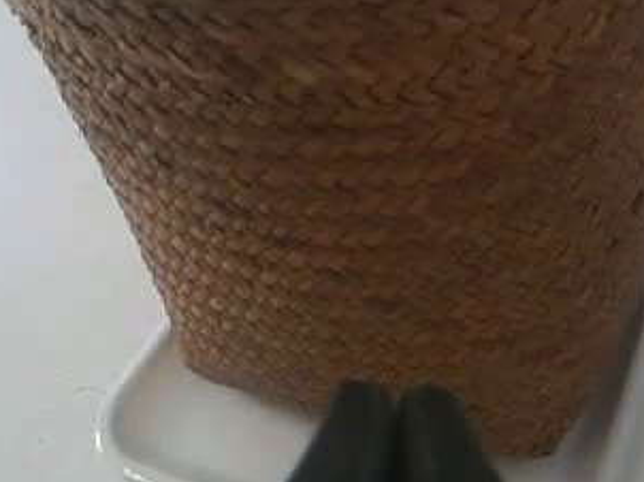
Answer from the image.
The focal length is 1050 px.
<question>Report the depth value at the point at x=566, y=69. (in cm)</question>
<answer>Measured from the camera, the point at x=566, y=69 is 26.6 cm away.</answer>
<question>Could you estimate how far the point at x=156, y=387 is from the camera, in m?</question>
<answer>In this image, the depth of the point at x=156, y=387 is roughly 0.438 m.</answer>
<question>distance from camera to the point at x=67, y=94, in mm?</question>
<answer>From the lens, the point at x=67, y=94 is about 326 mm away.</answer>
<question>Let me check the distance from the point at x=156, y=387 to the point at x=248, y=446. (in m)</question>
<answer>As the crow flies, the point at x=156, y=387 to the point at x=248, y=446 is 0.052 m.</answer>
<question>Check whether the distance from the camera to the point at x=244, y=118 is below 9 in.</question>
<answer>no</answer>
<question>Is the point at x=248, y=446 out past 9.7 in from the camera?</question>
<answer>yes</answer>
